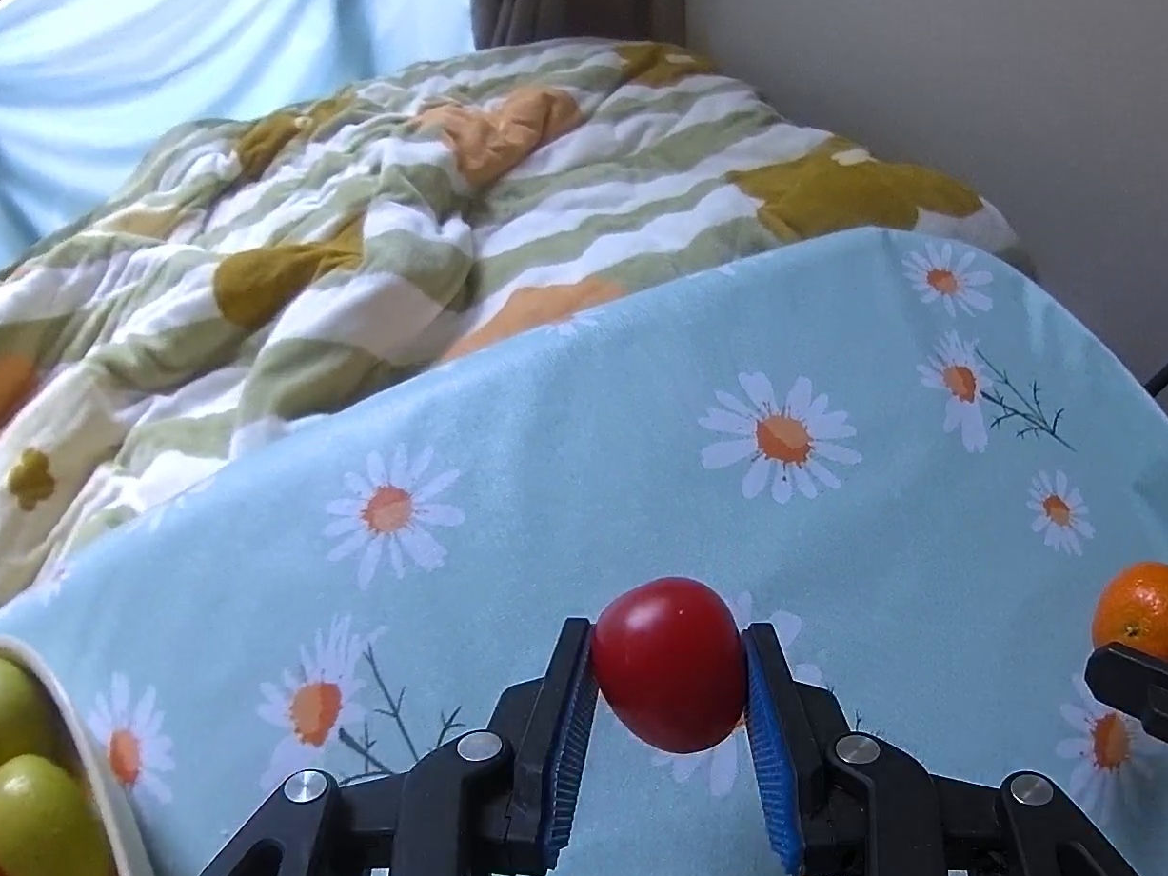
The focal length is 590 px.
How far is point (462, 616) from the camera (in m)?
0.176
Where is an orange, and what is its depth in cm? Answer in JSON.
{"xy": [1152, 604], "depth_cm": 11.8}
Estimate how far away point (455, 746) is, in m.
0.077
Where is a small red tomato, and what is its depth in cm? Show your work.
Position in the image: (665, 647)
Opposite edges: (604, 693), (742, 641)
Size in pixels = sqrt((742 - 604)**2 + (693 - 641)**2) = 147 px
Real size ~ 2.8 cm
Distance from the camera = focal length * real size / size in pixels = 590 * 2.8 / 147 = 11.2 cm
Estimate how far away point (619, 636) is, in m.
0.107
